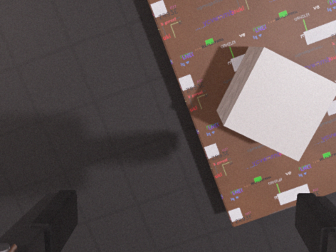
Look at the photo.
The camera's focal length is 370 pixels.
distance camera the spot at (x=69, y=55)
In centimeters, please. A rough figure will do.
Roughly 28 centimeters.

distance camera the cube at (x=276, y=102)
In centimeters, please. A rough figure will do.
Roughly 20 centimeters.

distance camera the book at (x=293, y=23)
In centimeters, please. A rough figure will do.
Roughly 24 centimeters.

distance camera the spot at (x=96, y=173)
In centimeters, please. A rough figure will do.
Roughly 30 centimeters.

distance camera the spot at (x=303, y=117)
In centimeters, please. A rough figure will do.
Roughly 20 centimeters.

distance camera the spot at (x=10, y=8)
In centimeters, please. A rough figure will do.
Roughly 27 centimeters.

